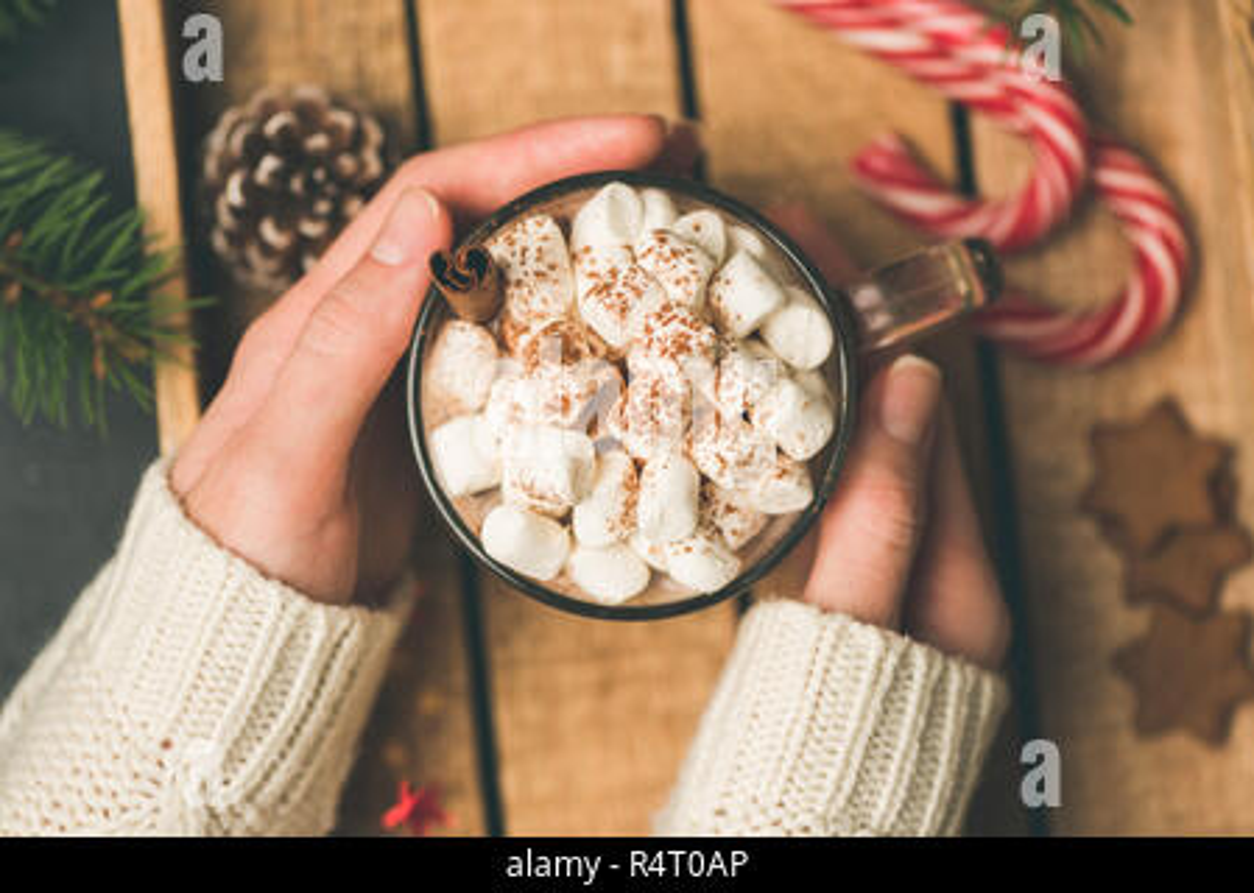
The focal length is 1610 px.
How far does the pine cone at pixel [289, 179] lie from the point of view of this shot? 38.5 cm
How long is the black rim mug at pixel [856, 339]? 13.2 cm
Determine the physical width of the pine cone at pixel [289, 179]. 4.8 cm
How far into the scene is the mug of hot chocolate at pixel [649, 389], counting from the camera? 31.4 cm
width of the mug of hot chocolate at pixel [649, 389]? 9.0 cm
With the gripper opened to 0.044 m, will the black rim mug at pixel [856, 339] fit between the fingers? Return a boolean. false
